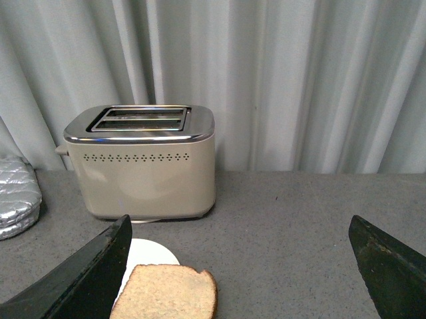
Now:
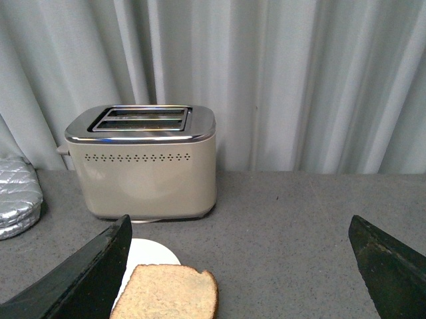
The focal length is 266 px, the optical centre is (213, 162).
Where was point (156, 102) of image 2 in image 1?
[155, 102]
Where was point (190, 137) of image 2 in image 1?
[189, 137]
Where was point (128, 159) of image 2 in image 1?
[127, 159]
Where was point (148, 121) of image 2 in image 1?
[147, 121]
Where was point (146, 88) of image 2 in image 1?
[145, 88]
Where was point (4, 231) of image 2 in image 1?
[3, 231]
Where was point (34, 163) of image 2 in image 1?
[33, 163]
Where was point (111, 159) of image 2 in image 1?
[110, 159]
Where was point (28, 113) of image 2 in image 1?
[27, 114]
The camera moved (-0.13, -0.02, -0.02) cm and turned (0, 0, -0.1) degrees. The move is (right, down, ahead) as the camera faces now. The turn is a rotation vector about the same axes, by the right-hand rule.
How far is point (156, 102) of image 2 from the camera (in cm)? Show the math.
Same point in image 1: (155, 102)
Lens distortion: small
Without the rotation = (155, 102) rotated by (0, 0, 0.1) degrees = (155, 102)
Disparity in x = 155 - 156 = -1 px, too small to triangulate
Depth by eye ≈ 62.8 cm
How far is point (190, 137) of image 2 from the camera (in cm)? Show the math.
Same point in image 1: (189, 137)
Lens distortion: small
Without the rotation = (189, 137) rotated by (0, 0, 0.1) degrees = (189, 137)
Disparity in x = 189 - 190 = -1 px, too small to triangulate
Depth by eye ≈ 41.6 cm
